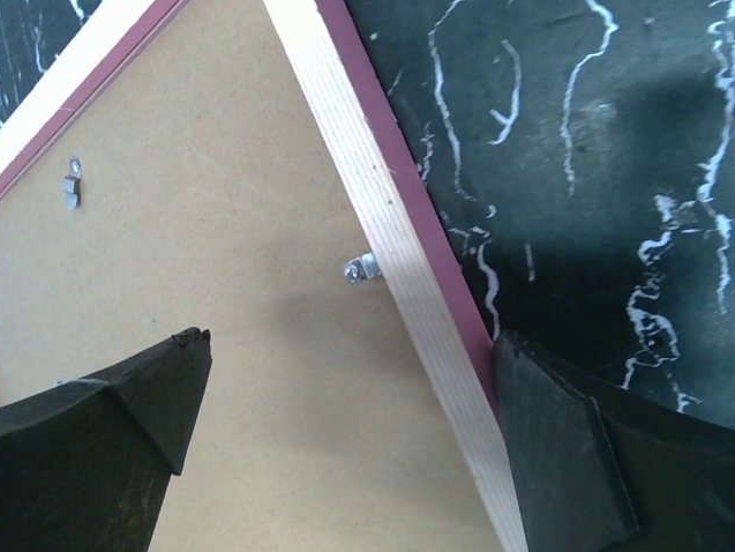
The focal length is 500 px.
**Question:** distance from camera to the point at (578, 397)?
[a] 9.0 centimetres [b] 3.0 centimetres [c] 5.2 centimetres [d] 15.6 centimetres
**Answer:** a

**Question:** Tell me which of the point at (420, 288) and the point at (4, 315) is more distant from the lens.
[a] the point at (420, 288) [b] the point at (4, 315)
**Answer:** b

**Question:** what is distance of the point at (444, 247) to the camera
[a] 7.8 centimetres [b] 11.0 centimetres [c] 15.3 centimetres [d] 5.6 centimetres
**Answer:** c

**Question:** What's the straight distance from the point at (39, 281) over to the point at (4, 315)?
[a] 5.5 centimetres [b] 3.6 centimetres
**Answer:** a

**Question:** Which of the point at (413, 71) and the point at (729, 179) is the camera farther from?
[a] the point at (729, 179) [b] the point at (413, 71)
**Answer:** b

**Question:** Give me the depth of the point at (39, 281).
[a] 27.0 centimetres [b] 16.3 centimetres
**Answer:** a

**Question:** What is the true 3D distance from the point at (420, 288) to the point at (578, 397)?
[a] 14.3 centimetres [b] 6.7 centimetres
**Answer:** b

